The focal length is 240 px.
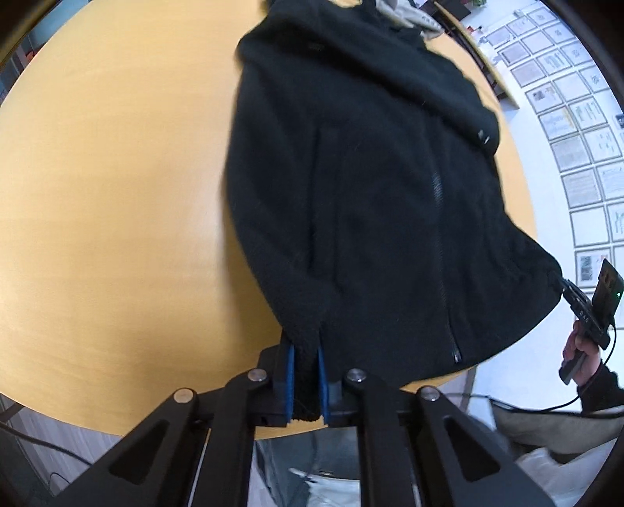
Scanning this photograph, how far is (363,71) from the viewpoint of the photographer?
22.4 centimetres

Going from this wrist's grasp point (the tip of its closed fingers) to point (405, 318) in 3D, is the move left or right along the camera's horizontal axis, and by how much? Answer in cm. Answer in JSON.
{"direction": "right", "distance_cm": 9.2}

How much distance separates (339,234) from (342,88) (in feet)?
0.57

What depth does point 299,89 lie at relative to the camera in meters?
0.19

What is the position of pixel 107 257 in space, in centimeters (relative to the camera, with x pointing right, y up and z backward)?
(-15.7, 0.8, -14.4)

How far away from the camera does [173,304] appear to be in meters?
0.16

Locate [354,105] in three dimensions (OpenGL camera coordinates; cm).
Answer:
(5.3, 17.2, -20.9)

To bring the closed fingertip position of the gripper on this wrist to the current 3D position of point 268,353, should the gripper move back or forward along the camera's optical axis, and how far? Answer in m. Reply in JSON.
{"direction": "back", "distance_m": 0.036}

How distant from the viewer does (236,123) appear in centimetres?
17.0

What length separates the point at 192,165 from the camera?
0.17 meters

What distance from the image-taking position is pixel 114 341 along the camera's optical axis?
5.54 inches

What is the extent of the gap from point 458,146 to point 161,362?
45.2cm

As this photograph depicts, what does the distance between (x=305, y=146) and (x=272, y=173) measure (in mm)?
42

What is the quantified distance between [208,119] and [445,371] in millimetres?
348

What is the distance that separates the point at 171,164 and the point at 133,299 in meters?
0.11

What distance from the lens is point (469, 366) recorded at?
219 mm

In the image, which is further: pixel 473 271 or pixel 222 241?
pixel 473 271

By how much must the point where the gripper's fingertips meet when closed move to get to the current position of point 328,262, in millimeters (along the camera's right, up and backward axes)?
(18, 39, -50)

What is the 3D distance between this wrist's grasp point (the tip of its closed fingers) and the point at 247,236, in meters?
0.07

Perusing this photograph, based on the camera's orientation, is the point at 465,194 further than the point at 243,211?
Yes

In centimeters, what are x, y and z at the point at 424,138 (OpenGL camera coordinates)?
(15.1, 16.2, -24.3)

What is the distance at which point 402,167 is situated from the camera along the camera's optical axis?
216mm

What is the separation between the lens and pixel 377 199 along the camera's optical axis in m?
0.20

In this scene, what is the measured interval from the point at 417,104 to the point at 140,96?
34.8 centimetres

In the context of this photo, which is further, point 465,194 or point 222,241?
point 465,194
